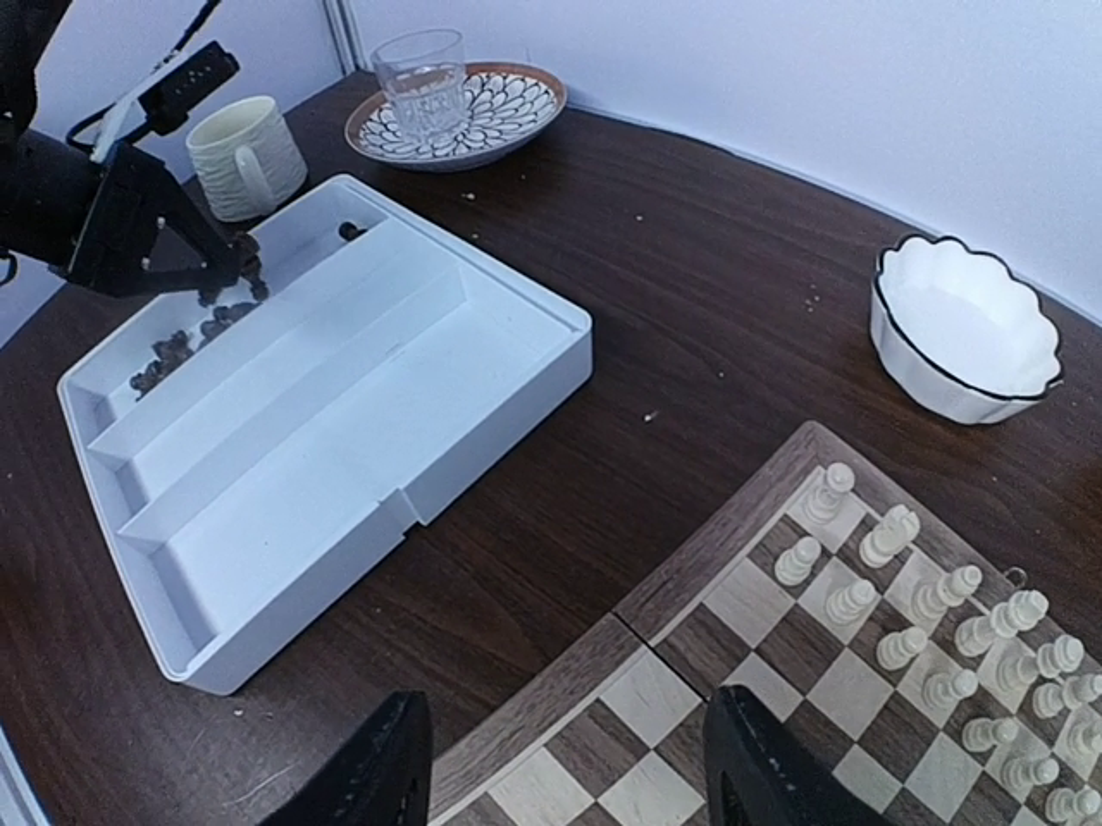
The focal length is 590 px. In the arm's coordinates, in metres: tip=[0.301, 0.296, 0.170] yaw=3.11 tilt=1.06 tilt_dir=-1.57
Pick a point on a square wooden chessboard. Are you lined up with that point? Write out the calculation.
Square wooden chessboard: at (594, 747)
Spot straight below the gripper: (593, 756)
Offset right in the picture ≈ 0.000 m
Offset up in the picture ≈ 0.003 m
Picture right, in the arm's axes = (cos(yaw), sin(yaw)) = (cos(3.11), sin(3.11)) = (-1.000, 0.032)
Picture up, in the arm's axes = (-sin(yaw), cos(yaw)) = (-0.032, -1.000)
Move = offset right × picture right + offset up × picture up = 0.000 × (-1.000, 0.032) + 0.003 × (-0.032, -1.000) = (0.000, -0.003) m
New position = tip + move = (0.301, 0.296) + (0.000, -0.003) = (0.301, 0.293) m
Distance to move = √(0.000² + (-0.003)²) = 0.003 m
Lined up (within 0.02 m)? 0.003 < 0.02, so yes
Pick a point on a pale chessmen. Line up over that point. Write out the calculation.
Pale chessmen: at (897, 529)
Spot straight below the gripper: (593, 756)
Offset right in the picture ≈ 0.129 m
Offset up in the picture ≈ 0.072 m
Picture right, in the arm's axes = (cos(yaw), sin(yaw)) = (cos(3.11), sin(3.11)) = (-1.000, 0.032)
Picture up, in the arm's axes = (-sin(yaw), cos(yaw)) = (-0.032, -1.000)
Move = offset right × picture right + offset up × picture up = 0.129 × (-1.000, 0.032) + 0.072 × (-0.032, -1.000) = (-0.131, -0.068) m
New position = tip + move = (0.301, 0.296) + (-0.131, -0.068) = (0.170, 0.228) m
Distance to move = √((-0.131)² + (-0.068)²) = 0.148 m
Already lined up (within 0.02 m)? 0.148 ≥ 0.02, so no
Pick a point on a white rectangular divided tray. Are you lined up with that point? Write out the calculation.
White rectangular divided tray: at (400, 357)
Spot straight below the gripper: (593, 756)
Offset right in the picture ≈ -0.110 m
Offset up in the picture ≈ 0.224 m
Picture right, in the arm's axes = (cos(yaw), sin(yaw)) = (cos(3.11), sin(3.11)) = (-1.000, 0.032)
Picture up, in the arm's axes = (-sin(yaw), cos(yaw)) = (-0.032, -1.000)
Move = offset right × picture right + offset up × picture up = -0.110 × (-1.000, 0.032) + 0.224 × (-0.032, -1.000) = (0.103, -0.228) m
New position = tip + move = (0.301, 0.296) + (0.103, -0.228) = (0.404, 0.068) m
Distance to move = √(0.103² + (-0.228)²) = 0.250 m
Lined up (within 0.02 m)? 0.250 ≥ 0.02, so no
